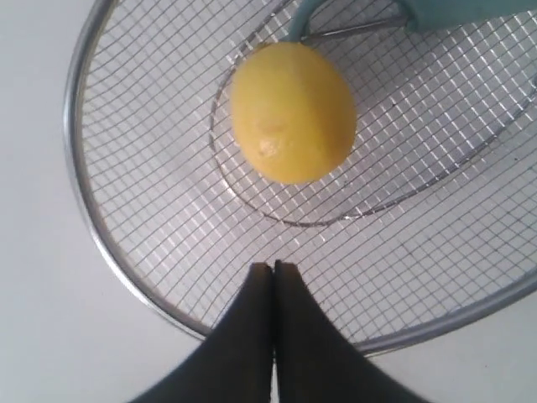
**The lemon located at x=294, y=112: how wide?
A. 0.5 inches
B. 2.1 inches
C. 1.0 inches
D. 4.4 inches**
B

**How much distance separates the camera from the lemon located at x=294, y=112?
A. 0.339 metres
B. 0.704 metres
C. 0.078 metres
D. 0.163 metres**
D

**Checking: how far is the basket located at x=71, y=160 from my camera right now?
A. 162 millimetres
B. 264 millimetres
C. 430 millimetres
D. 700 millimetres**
A

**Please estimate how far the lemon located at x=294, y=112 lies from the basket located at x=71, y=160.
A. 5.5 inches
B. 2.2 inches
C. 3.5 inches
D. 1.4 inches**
C

